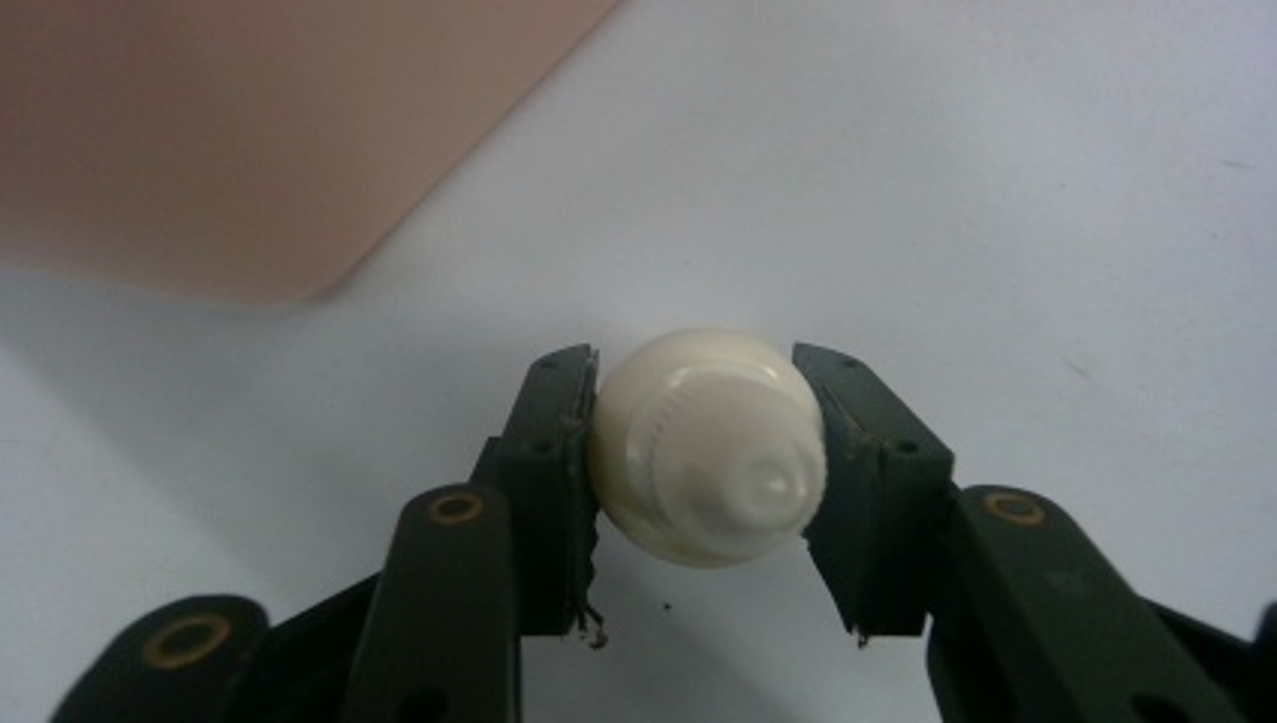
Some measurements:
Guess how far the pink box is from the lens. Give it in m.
about 0.133 m
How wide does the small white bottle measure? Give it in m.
about 0.029 m
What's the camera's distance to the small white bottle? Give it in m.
about 0.075 m
